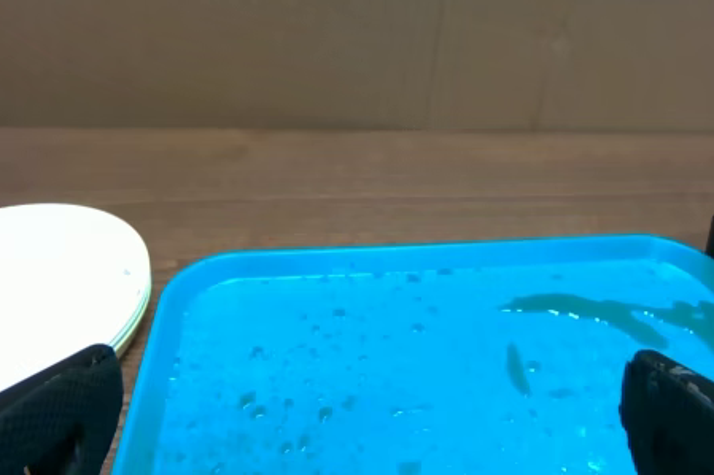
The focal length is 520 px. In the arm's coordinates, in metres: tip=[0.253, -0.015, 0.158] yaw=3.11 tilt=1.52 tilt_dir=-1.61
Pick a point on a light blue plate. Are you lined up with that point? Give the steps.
Light blue plate: at (407, 361)
Spot straight below the gripper: below the picture
Error right in the picture: about 0.033 m
Error up in the picture: about 0.155 m
Picture right, in the arm's axes = (cos(yaw), sin(yaw)) = (cos(3.11), sin(3.11)) = (-1.000, 0.032)
Picture up, in the arm's axes = (-sin(yaw), cos(yaw)) = (-0.032, -1.000)
Move = error right * picture right + error up * picture up = 0.033 * (-1.000, 0.032) + 0.155 * (-0.032, -1.000) = (-0.038, -0.154) m
Target = tip + move = (0.253, -0.015) + (-0.038, -0.154) = (0.215, -0.169) m
Length of the move = sqrt((-0.038)^2 + (-0.154)^2) = 0.159 m
Lined up (within 0.02 m)? 0.159 >= 0.02, so no
